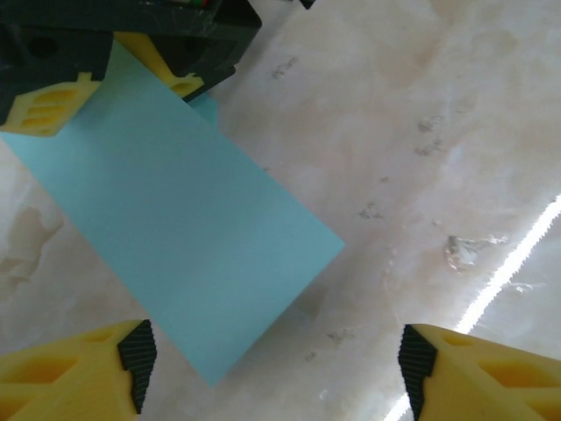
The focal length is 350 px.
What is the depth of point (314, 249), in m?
0.110
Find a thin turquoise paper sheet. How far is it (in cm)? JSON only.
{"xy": [211, 245], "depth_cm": 11.5}
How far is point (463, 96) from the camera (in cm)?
14.9
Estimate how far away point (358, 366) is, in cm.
14.9
